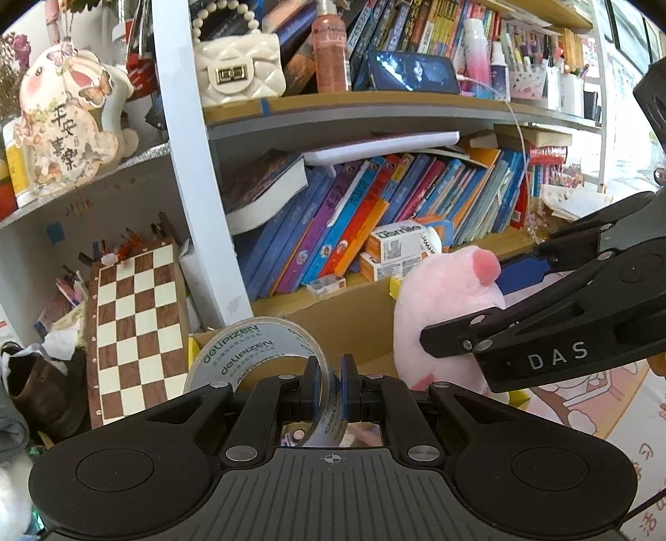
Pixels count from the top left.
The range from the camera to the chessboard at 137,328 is 32 centimetres.
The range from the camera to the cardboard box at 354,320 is 36 centimetres.
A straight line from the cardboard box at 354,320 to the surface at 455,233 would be 32 centimetres long.
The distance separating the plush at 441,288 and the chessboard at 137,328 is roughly 34 centimetres.
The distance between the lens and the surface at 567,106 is 43 centimetres.
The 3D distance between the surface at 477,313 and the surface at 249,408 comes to 10 centimetres.
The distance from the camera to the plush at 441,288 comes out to 16 centimetres.
